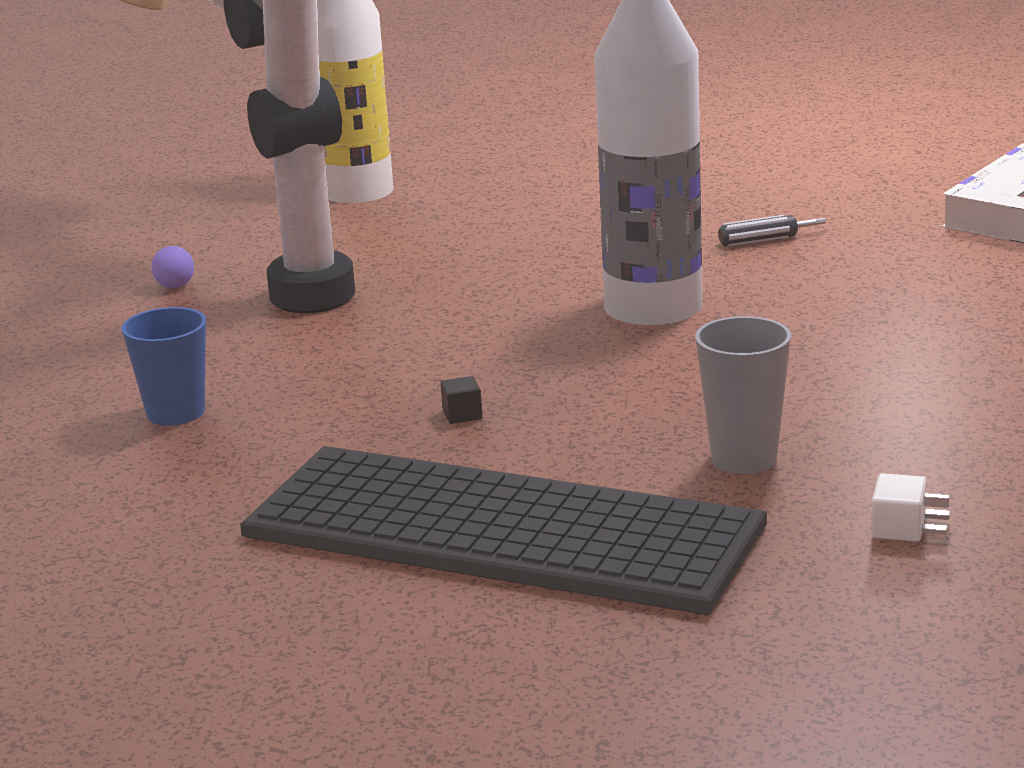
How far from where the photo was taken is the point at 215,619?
1447 mm

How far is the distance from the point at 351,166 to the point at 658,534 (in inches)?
31.61

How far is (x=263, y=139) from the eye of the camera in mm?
1875

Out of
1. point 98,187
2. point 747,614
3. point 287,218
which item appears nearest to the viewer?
point 747,614

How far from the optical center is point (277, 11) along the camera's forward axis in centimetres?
180.9

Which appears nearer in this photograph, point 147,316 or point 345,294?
point 147,316

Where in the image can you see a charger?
[905, 508]

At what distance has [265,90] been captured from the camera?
1.864 metres

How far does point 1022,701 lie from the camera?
1306 mm

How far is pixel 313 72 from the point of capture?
1.849m

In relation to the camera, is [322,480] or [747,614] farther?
[322,480]

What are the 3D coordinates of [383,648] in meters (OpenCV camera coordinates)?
(-0.085, 0.175, 1.402)

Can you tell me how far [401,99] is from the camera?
250.1cm

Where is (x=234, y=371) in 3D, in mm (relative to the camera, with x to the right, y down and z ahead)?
(-238, -11, 1819)

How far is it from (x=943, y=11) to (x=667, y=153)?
3.449 ft

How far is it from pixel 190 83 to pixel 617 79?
969 mm

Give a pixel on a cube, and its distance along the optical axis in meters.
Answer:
(461, 399), 1.695 meters

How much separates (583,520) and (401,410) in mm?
272

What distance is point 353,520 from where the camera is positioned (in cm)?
152.9
